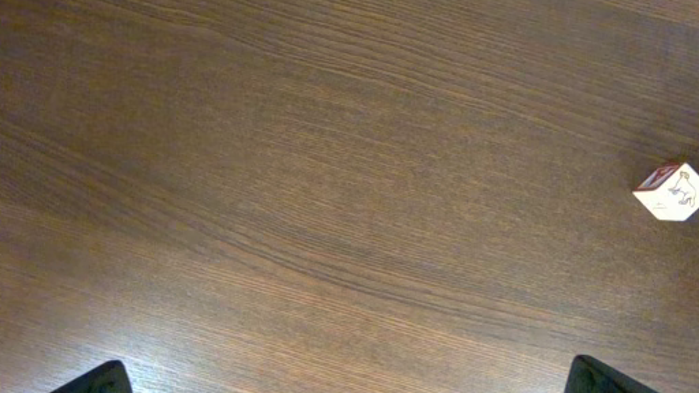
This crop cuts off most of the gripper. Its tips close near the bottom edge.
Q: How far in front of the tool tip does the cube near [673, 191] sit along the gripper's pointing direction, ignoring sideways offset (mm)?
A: 222 millimeters in the pointing direction.
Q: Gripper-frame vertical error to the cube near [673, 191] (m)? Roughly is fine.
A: Shift 0.04 meters down.
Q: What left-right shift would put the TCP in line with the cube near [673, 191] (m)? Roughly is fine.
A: Just about 0.23 meters to the right.
